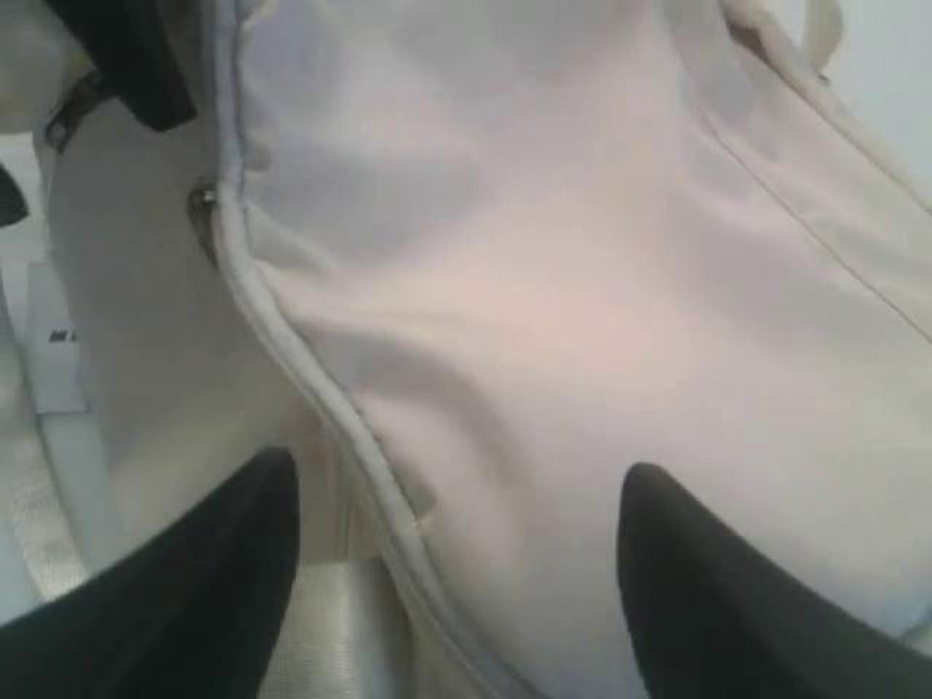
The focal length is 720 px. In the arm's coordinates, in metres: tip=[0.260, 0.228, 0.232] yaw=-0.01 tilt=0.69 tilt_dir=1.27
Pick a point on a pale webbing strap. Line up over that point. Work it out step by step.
Pale webbing strap: pixel (31, 503)
Where the gripper would land: (393, 520)
Gap right in the picture: about -0.123 m
Gap up in the picture: about 0.008 m
Picture right, in the arm's axes = (cos(yaw), sin(yaw)) = (cos(-0.01), sin(-0.01)) = (1.000, -0.010)
Picture up, in the arm's axes = (-sin(yaw), cos(yaw)) = (0.010, 1.000)
Move = gap right * picture right + gap up * picture up = -0.123 * (1.000, -0.010) + 0.008 * (0.010, 1.000) = (-0.123, 0.009) m
Goal = tip + move = (0.260, 0.228) + (-0.123, 0.009) = (0.137, 0.237) m
Distance to move = sqrt((-0.123)^2 + 0.009^2) = 0.123 m
Already lined up (within 0.02 m)? 0.123 >= 0.02, so no
